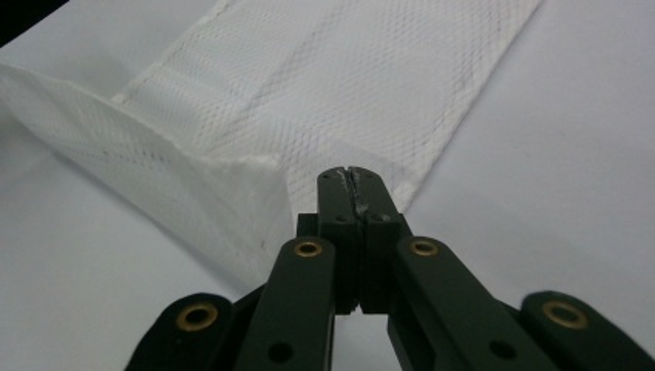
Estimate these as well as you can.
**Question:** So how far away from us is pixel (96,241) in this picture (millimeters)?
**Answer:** 239mm.

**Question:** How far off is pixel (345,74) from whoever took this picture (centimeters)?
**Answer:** 26cm.

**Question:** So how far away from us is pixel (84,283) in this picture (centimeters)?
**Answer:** 22cm.

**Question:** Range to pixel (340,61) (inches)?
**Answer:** 11in.

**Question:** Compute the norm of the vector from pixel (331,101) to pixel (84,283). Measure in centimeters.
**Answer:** 21cm.

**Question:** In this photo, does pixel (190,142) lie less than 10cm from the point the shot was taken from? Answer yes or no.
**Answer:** No.

